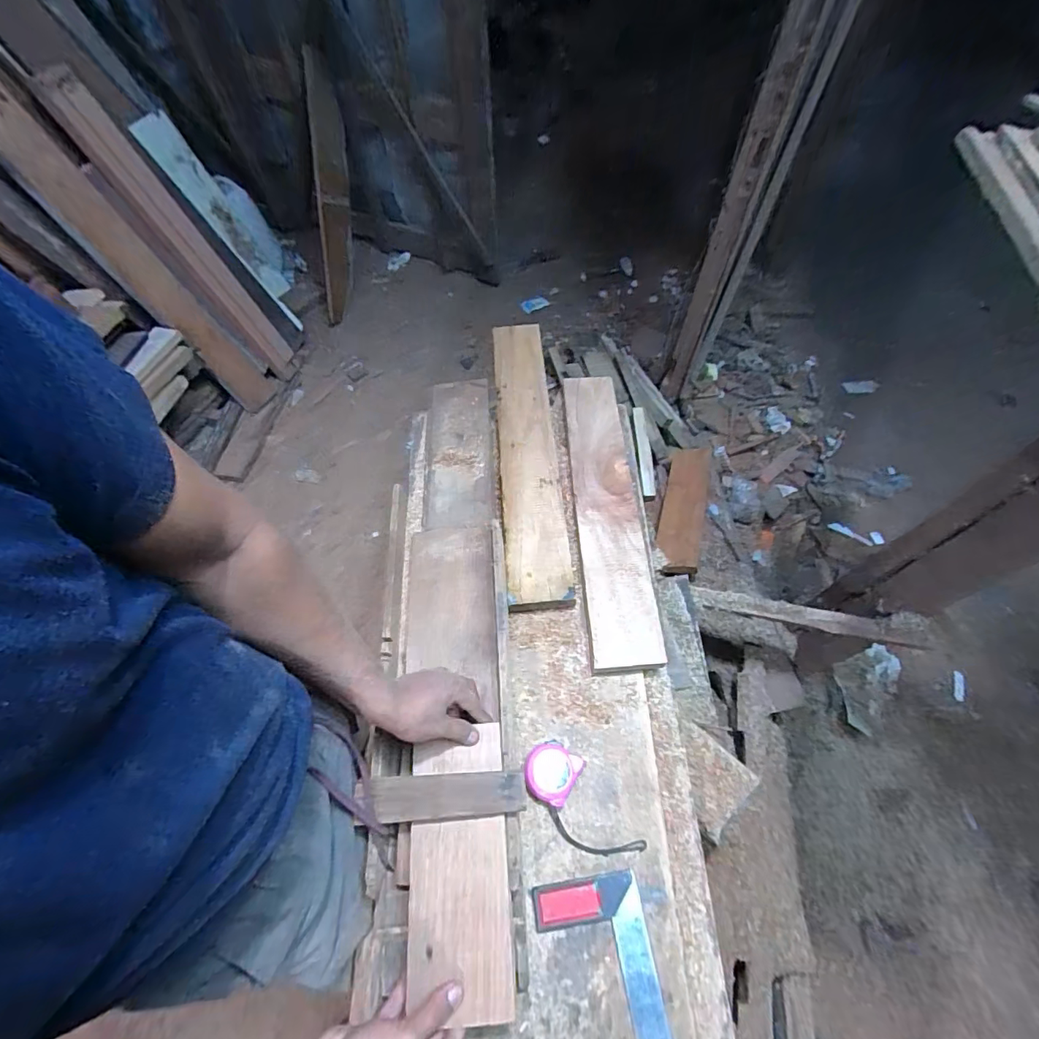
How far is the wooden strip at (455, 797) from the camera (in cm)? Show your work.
Endpoints: (366, 801), (526, 793)
True size: about 17.7 cm
Size in pixels = sqrt((526 - 366)^2 + (801 - 793)^2) = 160 px
Focal length: about 490 px
Distance = focal length * true size / size in pixels = 490 * 17.7 / 160 = 54.2 cm
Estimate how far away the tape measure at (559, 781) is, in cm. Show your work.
Endpoints: (533, 746), (615, 855)
True size: about 17.1 cm
Size in pixels = sqrt((615 - 533)^2 + (855 - 746)^2) = 136 px
Distance = focal length * true size / size in pixels = 490 * 17.1 / 136 = 61.6 cm
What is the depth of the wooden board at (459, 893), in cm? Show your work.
Endpoints: (480, 725), (480, 1028)
True size: about 33.0 cm
Size in pixels = 1028 - 725 = 303 px
Distance = focal length * true size / size in pixels = 490 * 33.0 / 303 = 53.4 cm
